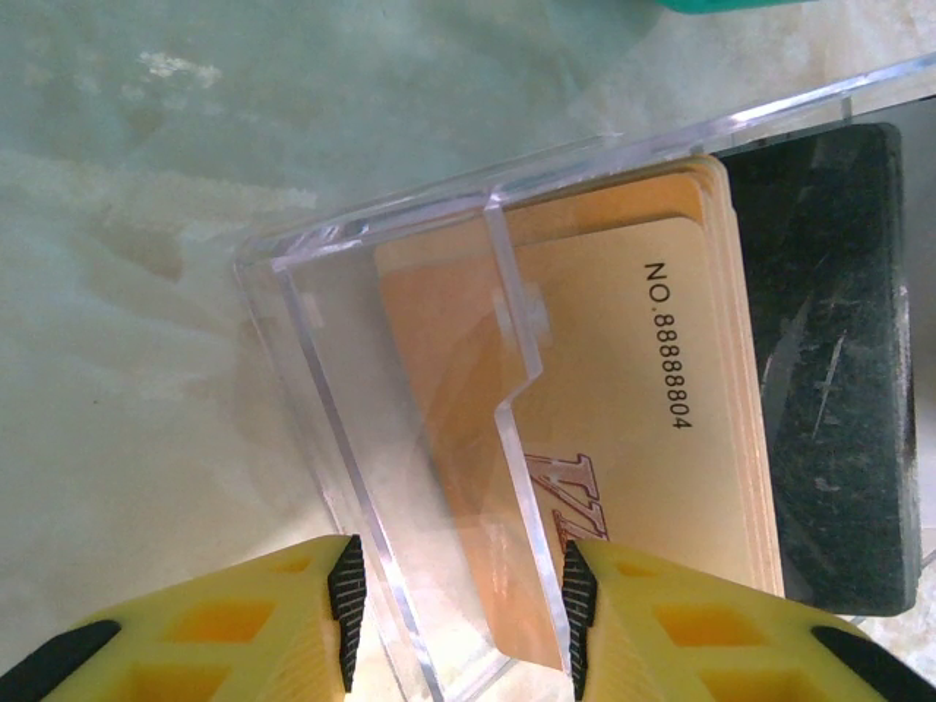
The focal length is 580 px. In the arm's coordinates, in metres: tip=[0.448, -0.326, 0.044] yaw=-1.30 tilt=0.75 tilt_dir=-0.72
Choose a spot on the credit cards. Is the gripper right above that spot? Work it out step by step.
Credit cards: at (631, 438)
Going straight down, the gripper lands at: (384, 521)
Error right in the picture ≈ 0.019 m
Error up in the picture ≈ 0.022 m
Picture right, in the arm's axes = (cos(yaw), sin(yaw)) = (cos(-1.30), sin(-1.30)) = (0.267, -0.964)
Picture up, in the arm's axes = (-sin(yaw), cos(yaw)) = (0.964, 0.267)
Move = error right × picture right + error up × picture up = 0.019 × (0.267, -0.964) + 0.022 × (0.964, 0.267) = (0.026, -0.012) m
New position = tip + move = (0.448, -0.326) + (0.026, -0.012) = (0.474, -0.338) m
Distance to move = √(0.026² + (-0.012)²) = 0.029 m
Lined up (within 0.02 m)? 0.029 ≥ 0.02, so no
